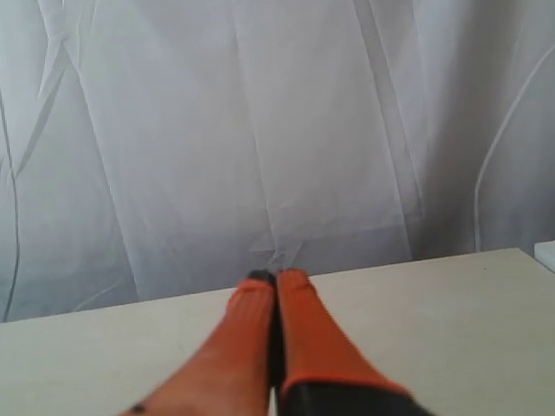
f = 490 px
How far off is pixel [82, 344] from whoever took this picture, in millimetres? 647 mm, roughly.
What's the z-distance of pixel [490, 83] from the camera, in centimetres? About 73.6 cm.
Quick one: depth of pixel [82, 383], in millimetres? It's roughly 570 mm from the lens.
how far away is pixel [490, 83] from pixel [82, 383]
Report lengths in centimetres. Close to 68.3 cm.
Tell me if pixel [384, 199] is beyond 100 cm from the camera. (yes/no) no
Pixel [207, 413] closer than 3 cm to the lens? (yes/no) no
